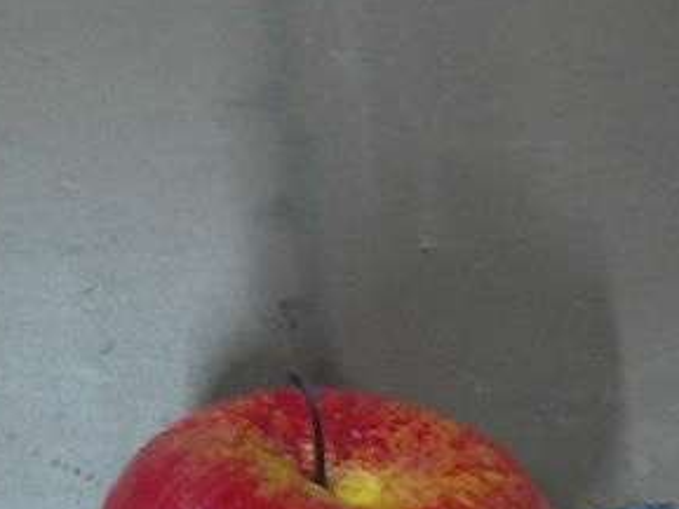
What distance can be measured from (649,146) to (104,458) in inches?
4.60

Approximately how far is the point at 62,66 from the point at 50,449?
72mm

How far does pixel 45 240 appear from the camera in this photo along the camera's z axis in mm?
201

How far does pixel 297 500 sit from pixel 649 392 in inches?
3.30

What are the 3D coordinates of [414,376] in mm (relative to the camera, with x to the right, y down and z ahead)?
(14, 23, 202)

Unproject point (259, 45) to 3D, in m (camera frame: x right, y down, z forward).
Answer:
(-0.014, -0.037, 0.193)

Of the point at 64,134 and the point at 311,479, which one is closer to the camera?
the point at 311,479

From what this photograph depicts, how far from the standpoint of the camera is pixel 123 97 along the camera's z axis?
0.643 feet

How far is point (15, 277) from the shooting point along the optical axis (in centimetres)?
20.2

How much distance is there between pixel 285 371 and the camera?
0.203 meters

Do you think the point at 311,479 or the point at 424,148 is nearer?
the point at 311,479

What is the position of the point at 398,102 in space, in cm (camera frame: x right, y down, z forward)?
(1.0, -2.7, 19.4)

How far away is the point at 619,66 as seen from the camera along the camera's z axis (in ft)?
0.629

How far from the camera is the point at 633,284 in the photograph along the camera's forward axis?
0.649 feet

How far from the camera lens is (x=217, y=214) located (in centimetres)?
19.9

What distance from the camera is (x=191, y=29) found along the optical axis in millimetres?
193

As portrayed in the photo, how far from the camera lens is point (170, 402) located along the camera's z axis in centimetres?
20.5

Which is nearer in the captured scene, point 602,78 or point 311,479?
point 311,479

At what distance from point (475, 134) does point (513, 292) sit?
0.097 ft

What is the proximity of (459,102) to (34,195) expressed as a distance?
79 mm
